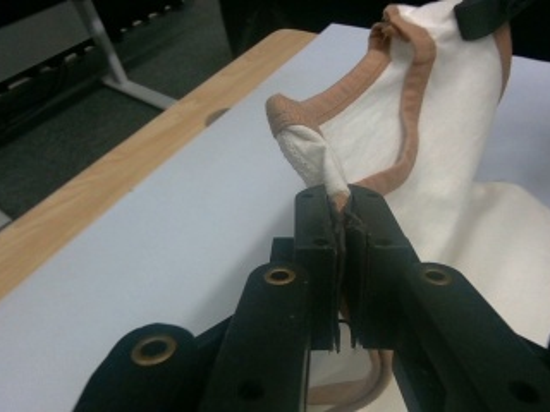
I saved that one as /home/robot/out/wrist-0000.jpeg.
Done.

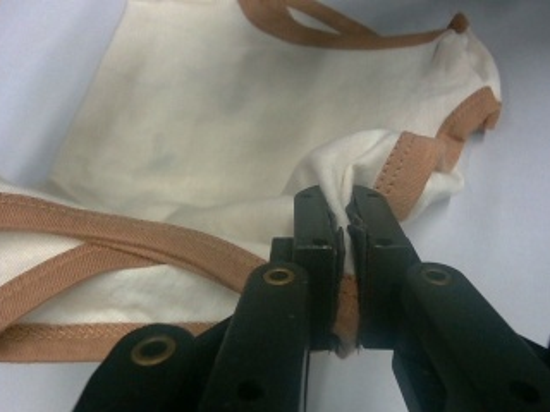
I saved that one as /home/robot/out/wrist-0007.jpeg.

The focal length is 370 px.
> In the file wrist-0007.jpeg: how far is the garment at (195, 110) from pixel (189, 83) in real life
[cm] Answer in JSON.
{"estimate_cm": 2.3}
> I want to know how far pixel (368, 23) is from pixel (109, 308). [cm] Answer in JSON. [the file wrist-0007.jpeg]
{"estimate_cm": 19.6}
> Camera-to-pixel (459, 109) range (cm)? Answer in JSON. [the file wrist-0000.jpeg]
{"estimate_cm": 17.6}
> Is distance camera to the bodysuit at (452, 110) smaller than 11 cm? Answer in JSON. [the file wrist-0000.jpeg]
{"estimate": false}
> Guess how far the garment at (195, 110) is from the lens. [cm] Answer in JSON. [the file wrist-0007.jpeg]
{"estimate_cm": 22.2}
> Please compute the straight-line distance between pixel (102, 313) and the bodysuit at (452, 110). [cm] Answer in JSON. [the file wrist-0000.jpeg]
{"estimate_cm": 27.0}
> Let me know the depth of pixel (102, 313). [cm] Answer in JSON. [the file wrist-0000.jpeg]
{"estimate_cm": 28.4}
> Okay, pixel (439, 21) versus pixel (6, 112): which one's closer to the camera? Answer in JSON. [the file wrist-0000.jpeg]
{"estimate": "pixel (439, 21)"}
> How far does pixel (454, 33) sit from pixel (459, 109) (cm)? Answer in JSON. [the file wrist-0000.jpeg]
{"estimate_cm": 3.7}
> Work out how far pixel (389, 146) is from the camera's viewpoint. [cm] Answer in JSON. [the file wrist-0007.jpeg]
{"estimate_cm": 12.6}
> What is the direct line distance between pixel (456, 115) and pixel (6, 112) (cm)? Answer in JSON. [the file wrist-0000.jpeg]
{"estimate_cm": 212.8}
